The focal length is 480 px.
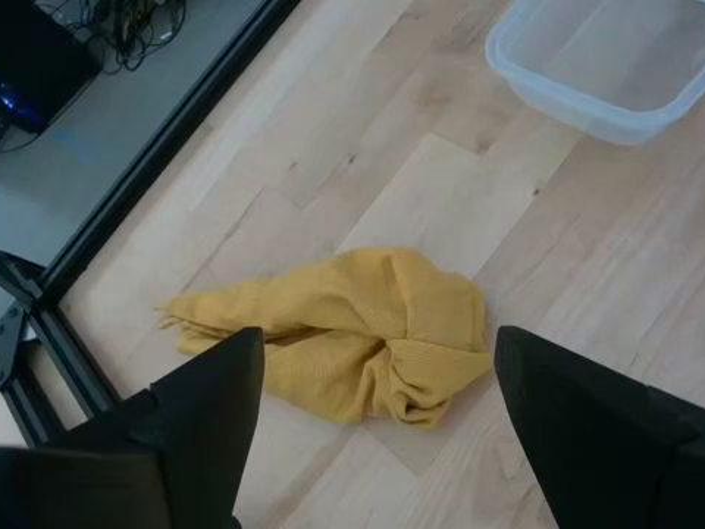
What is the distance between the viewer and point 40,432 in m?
0.369

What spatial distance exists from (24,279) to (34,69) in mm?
2353

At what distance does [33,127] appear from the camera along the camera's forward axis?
2319 mm

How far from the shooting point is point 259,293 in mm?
313

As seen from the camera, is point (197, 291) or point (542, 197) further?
point (197, 291)

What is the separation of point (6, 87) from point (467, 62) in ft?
8.526

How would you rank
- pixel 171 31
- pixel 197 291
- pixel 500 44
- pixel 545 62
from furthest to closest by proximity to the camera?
pixel 171 31 > pixel 197 291 > pixel 545 62 > pixel 500 44

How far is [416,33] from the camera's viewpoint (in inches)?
15.33

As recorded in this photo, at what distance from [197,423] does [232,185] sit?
0.360 m

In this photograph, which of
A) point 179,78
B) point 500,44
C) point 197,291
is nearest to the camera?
point 500,44

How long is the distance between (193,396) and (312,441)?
251 millimetres

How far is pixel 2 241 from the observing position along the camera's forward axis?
2.111 metres

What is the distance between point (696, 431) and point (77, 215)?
227.6 cm

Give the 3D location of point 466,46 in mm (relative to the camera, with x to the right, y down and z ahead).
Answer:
(87, -167, 367)

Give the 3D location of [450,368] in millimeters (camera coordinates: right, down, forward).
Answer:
(50, 53, 245)

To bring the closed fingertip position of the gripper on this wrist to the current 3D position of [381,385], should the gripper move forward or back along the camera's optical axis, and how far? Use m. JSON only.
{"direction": "forward", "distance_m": 0.146}

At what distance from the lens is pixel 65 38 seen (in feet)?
7.350

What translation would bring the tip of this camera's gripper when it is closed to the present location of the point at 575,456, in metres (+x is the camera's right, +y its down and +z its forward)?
(0.029, 0.011, -0.031)

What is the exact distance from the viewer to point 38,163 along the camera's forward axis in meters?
2.224

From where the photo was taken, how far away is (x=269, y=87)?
434 mm

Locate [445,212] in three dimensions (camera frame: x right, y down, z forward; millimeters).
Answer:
(63, -35, 325)

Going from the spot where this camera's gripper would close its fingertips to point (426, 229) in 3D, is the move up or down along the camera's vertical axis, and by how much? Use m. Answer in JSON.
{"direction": "up", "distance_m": 0.043}

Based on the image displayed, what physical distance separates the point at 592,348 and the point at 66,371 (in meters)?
0.390

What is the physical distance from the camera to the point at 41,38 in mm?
2179

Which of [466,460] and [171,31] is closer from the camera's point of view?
[466,460]

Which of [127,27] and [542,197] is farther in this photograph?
[127,27]

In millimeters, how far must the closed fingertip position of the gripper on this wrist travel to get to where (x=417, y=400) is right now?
148
